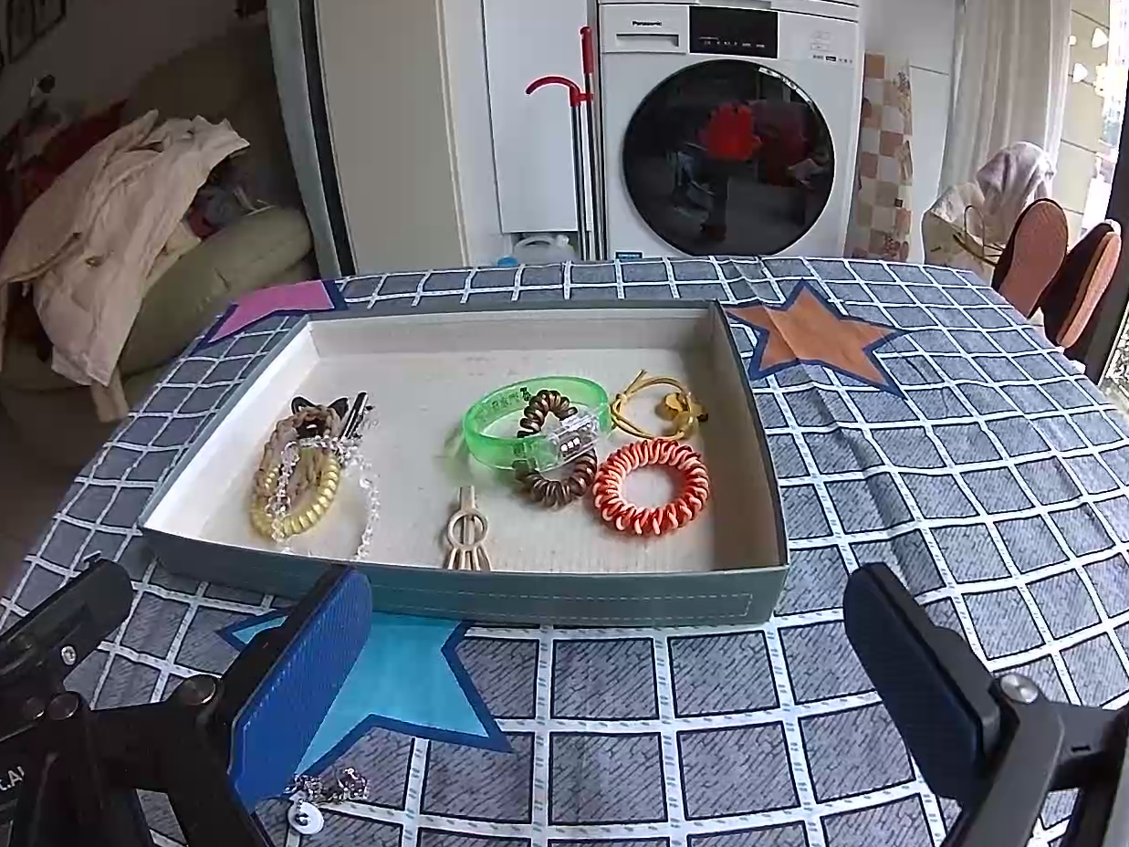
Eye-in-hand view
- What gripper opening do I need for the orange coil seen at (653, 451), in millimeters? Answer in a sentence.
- Width-wise, the orange coil seen at (653, 451) comes in at 53 mm.
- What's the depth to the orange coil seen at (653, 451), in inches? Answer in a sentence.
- Along the camera's viewing axis, the orange coil seen at (653, 451) is 10.7 in out.
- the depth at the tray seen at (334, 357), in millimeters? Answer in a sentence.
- The tray seen at (334, 357) lies at roughly 377 mm from the camera.
